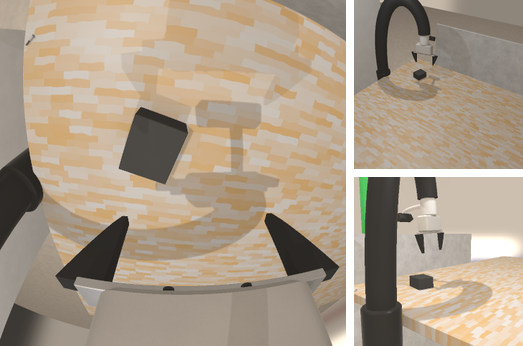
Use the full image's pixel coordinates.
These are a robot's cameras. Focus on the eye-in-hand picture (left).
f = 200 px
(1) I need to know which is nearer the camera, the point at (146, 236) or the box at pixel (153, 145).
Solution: I'd say the box at pixel (153, 145).
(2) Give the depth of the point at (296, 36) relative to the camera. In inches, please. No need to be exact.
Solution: Around 7 inches.
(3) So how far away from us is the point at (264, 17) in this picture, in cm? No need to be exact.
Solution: Looks like 16 centimeters.
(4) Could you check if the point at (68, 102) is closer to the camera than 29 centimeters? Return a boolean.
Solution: True
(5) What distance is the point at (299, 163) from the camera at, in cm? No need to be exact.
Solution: Maybe 25 centimeters.
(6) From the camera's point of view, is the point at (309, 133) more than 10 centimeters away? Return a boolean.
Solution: True
